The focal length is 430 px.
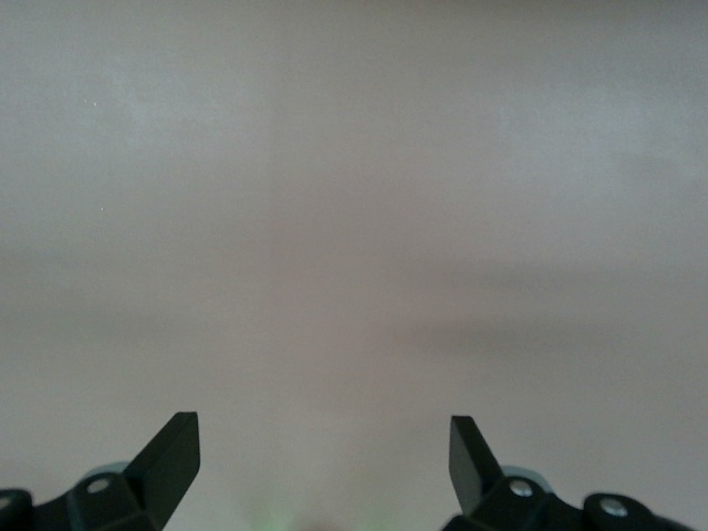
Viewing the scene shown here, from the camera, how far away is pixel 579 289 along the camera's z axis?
1.976 feet

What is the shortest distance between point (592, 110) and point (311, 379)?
20.70 inches

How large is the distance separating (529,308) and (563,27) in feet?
1.20

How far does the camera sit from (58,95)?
1.723 ft

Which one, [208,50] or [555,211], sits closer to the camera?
[208,50]

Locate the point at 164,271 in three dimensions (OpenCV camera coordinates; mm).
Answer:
(-260, 6, 576)

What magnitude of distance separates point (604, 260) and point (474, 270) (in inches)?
7.29

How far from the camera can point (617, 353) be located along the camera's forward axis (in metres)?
0.62

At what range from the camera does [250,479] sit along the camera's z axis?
0.65 m

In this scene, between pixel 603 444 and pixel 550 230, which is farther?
pixel 603 444

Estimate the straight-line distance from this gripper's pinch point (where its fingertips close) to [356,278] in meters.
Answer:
0.43

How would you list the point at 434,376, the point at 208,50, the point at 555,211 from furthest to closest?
the point at 434,376
the point at 555,211
the point at 208,50

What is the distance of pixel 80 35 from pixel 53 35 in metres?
0.03

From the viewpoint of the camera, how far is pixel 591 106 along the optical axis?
1.801ft

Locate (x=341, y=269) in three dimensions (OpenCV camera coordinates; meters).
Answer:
(-0.021, 0.003, 0.584)

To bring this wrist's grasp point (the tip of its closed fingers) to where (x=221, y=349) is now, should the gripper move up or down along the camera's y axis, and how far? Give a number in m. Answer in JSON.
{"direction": "down", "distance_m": 0.056}

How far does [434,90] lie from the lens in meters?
0.54

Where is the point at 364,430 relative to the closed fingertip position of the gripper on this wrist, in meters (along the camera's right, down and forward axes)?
(0.022, 0.185, 0.475)

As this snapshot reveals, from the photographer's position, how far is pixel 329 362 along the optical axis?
0.61 metres

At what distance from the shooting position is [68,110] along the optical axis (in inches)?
20.83

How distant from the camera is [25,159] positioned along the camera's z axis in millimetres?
540

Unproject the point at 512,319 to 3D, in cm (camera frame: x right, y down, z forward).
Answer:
(22.2, 7.4, 60.8)

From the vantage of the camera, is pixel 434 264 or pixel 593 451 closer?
pixel 434 264

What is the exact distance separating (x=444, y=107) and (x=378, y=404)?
421 millimetres

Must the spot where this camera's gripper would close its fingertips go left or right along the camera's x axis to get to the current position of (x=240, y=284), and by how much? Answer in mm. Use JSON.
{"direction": "left", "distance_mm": 148}

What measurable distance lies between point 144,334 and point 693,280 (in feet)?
2.56

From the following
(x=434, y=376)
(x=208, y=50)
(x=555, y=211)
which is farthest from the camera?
(x=434, y=376)
